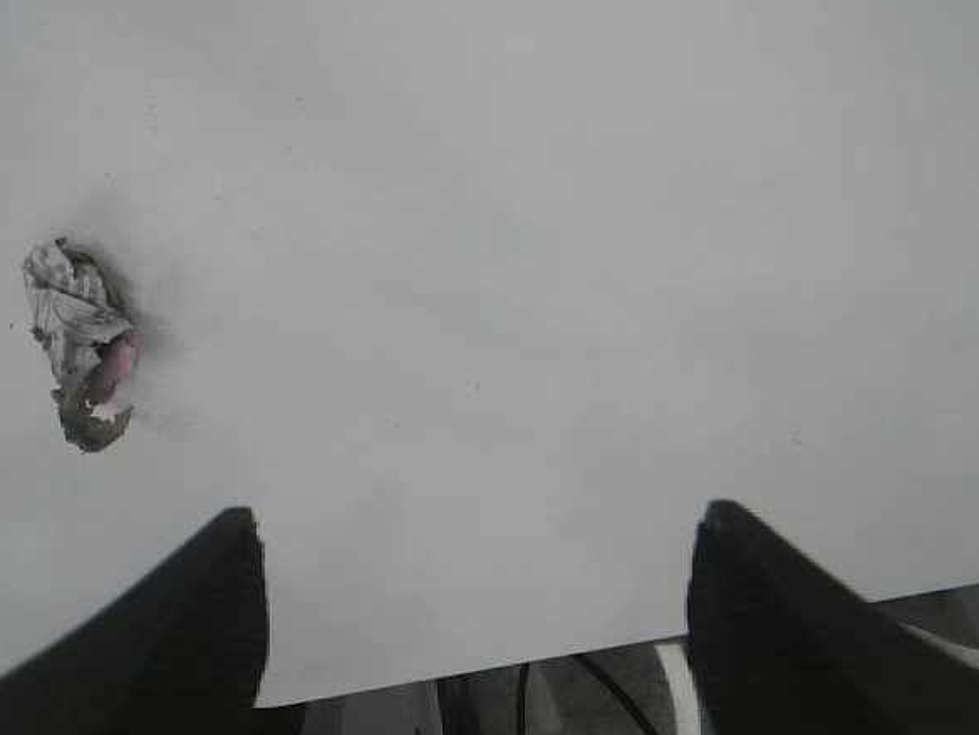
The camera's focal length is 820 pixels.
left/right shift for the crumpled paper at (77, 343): Left 127mm.
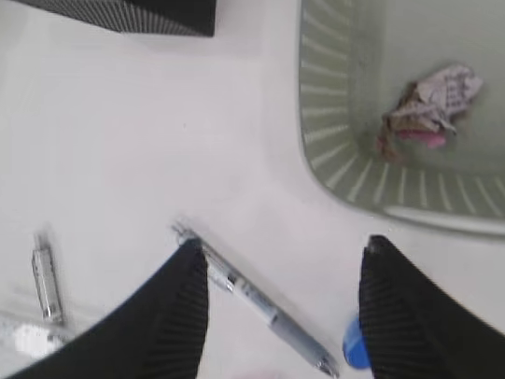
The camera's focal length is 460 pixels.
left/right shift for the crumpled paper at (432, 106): Right 87mm.
